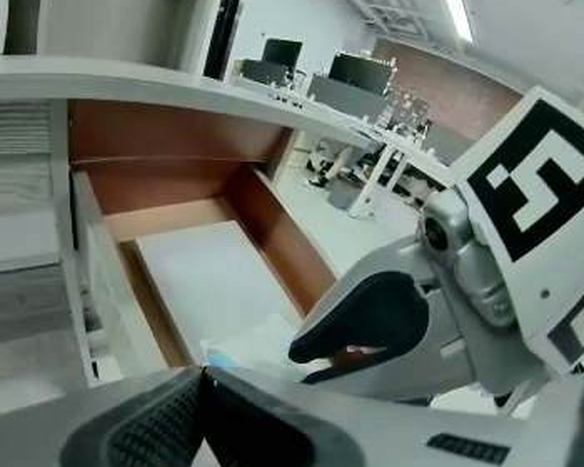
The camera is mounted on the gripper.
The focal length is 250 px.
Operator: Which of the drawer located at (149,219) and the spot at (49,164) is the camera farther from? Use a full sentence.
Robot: Ranking the drawer located at (149,219) and the spot at (49,164) by depth, the farther comes out as the drawer located at (149,219).
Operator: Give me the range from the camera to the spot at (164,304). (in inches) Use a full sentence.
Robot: The distance between the lens and the spot at (164,304) is 6.1 in.
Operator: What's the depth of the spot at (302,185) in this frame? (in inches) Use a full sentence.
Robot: The spot at (302,185) lies at roughly 99.5 in from the camera.
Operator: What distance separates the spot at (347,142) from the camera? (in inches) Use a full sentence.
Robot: The spot at (347,142) lies at roughly 10.0 in from the camera.
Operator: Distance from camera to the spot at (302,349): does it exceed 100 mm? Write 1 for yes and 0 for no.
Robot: 1
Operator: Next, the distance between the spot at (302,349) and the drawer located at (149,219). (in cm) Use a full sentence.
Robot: Measured point to point, the spot at (302,349) and the drawer located at (149,219) are 17.8 cm apart.
